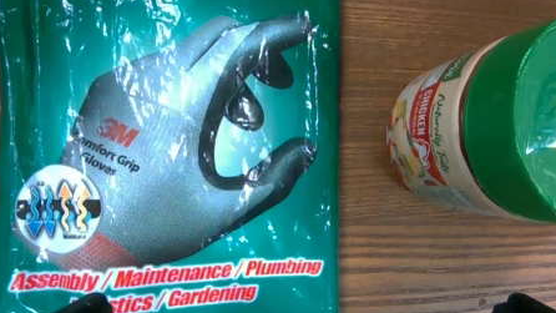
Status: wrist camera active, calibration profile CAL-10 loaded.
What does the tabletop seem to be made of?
It seems to be made of wood, or a surface with a wood-grain look.
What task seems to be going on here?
The gripper seems to be positioned over packaged items on a table, perhaps to pick one up.
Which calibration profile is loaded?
CAL-10
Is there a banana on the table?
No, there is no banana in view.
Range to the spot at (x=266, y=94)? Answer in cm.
Looking through the camera, the spot at (x=266, y=94) is about 16.7cm away.
